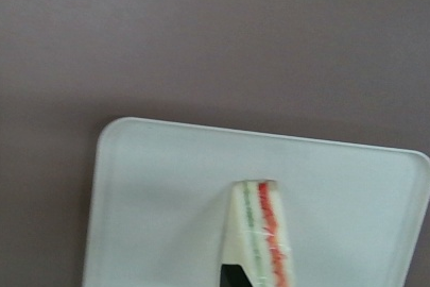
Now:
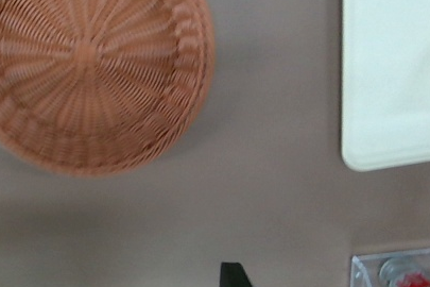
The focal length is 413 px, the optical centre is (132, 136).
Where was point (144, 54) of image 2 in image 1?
out of view
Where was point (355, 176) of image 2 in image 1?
out of view
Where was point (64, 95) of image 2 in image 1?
out of view
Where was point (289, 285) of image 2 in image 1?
out of view
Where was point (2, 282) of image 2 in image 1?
out of view
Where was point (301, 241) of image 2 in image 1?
out of view
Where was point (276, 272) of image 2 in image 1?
out of view
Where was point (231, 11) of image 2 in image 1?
out of view
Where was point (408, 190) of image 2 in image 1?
out of view
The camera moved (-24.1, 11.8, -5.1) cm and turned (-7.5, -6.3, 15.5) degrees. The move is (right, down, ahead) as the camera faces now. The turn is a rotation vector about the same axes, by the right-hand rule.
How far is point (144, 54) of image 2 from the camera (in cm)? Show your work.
Match in image 1: out of view, so can't triangulate
Depth by eye ≈ 50.4 cm
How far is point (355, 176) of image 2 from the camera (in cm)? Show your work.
Match in image 1: out of view, so can't triangulate
Depth by eye ≈ 57.7 cm
